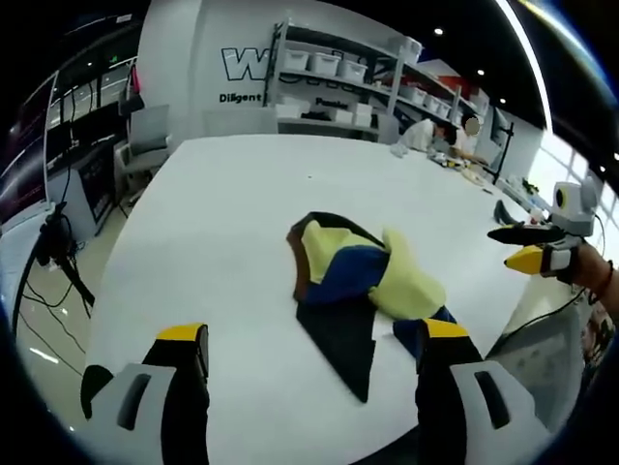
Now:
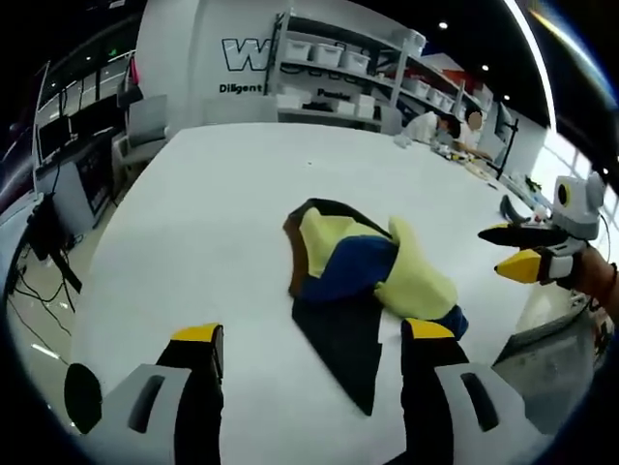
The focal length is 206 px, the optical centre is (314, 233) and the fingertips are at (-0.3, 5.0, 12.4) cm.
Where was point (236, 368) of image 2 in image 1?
[238, 366]
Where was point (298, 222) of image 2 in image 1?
[300, 234]
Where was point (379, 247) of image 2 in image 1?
[373, 256]
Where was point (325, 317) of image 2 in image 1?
[326, 317]
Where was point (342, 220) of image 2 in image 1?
[340, 231]
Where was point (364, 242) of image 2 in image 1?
[359, 252]
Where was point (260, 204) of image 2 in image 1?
[264, 217]
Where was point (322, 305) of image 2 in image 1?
[323, 307]
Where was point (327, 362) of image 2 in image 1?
[329, 358]
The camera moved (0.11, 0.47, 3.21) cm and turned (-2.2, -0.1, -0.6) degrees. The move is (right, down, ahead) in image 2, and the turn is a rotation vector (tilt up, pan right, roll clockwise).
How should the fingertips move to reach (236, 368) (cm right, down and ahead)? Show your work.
Same point in image 1: (238, 366)
Lens distortion: too large to triangulate
Estimated depth ≈ 15.2 cm
Right of the camera ≈ -7.3 cm
Down from the camera ≈ 12.7 cm
From the fingertips = (right, down, depth) - fingertips = (-7.3, 12.7, 15.2) - (-0.3, 5.0, 12.4) = (-7.0, 7.7, 2.8) cm
Is that point where the fingertips would close? no
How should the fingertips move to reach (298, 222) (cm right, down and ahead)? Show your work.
Same point in image 1: (300, 234)
Lens distortion: small
Corrected for the turn = (300, 234) rotated by (2.2, 0.1, 0.6) degrees = (300, 226)
Shift in y = 226 - 222 = 4 px, too small to triangulate
Estimated depth ≈ 30.7 cm
Right of the camera = (x - centre x) × depth / focal length = (298 - 314) × 30.7 / 206 = -2.4 cm
Down from the camera = (y - centre y) × depth / focal length = (222 - 233) × 30.7 / 206 = -1.6 cm
From the fingertips = (right, down, depth) - fingertips = (-2.4, -1.6, 30.7) - (-0.3, 5.0, 12.4) = (-2.1, -6.6, 18.3) cm
Is that point where the fingertips would close? no
